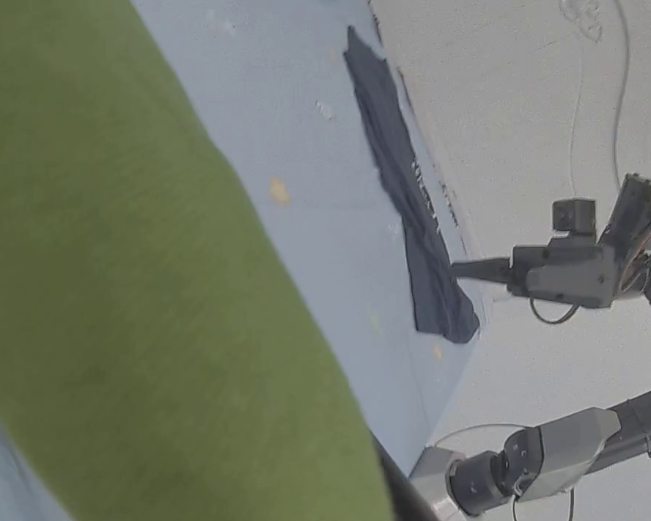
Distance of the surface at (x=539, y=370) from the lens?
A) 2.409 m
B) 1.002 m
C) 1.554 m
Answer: B)
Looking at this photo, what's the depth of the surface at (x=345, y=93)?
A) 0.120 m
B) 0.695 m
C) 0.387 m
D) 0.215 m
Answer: B)
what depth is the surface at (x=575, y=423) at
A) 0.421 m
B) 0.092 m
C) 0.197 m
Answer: A)
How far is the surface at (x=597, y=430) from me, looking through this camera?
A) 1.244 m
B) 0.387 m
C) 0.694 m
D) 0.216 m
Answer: B)
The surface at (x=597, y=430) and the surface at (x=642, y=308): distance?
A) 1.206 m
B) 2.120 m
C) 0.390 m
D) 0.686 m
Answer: D)
